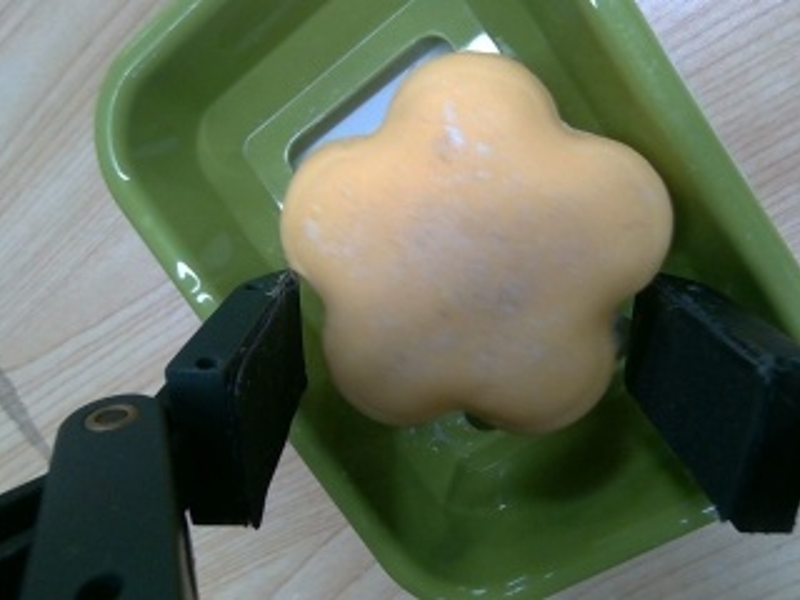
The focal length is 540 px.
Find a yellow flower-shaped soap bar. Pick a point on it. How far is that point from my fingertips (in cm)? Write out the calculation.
Where the fingertips would meet: at (461, 310), depth ~ 11.2 cm
Yellow flower-shaped soap bar: at (476, 218), depth ~ 7.2 cm
Ahead = object depth - fingertip depth = 7.2 - 11.2 = -4.0 cm
Right of the fingertips ~ -0.1 cm
Down from the fingertips ~ -1.3 cm
Straight-line distance = sqrt(ahead**2 + right**2 + down**2) = sqrt((-4.0)**2 + (-0.1)**2 + (-1.3)**2) = 4.2 cm
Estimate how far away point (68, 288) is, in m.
0.15
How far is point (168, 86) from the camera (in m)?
0.10
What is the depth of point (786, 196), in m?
0.11
